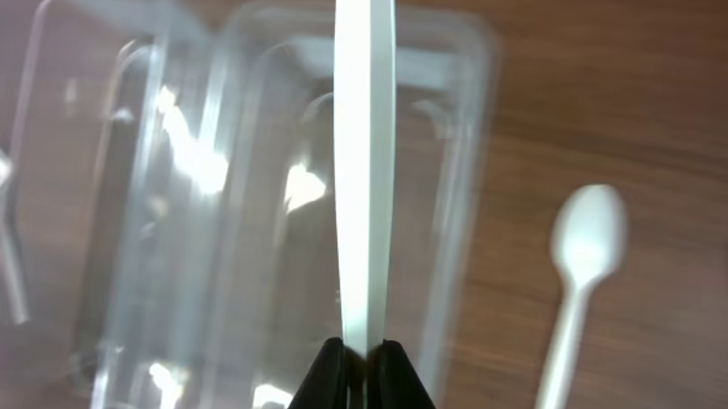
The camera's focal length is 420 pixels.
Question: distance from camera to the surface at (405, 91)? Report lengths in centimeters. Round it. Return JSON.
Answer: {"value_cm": 29}

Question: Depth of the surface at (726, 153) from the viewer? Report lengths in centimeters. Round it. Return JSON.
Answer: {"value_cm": 25}

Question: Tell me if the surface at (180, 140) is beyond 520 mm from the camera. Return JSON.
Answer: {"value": false}

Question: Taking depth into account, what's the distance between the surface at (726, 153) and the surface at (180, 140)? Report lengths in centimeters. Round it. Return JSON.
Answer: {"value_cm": 37}

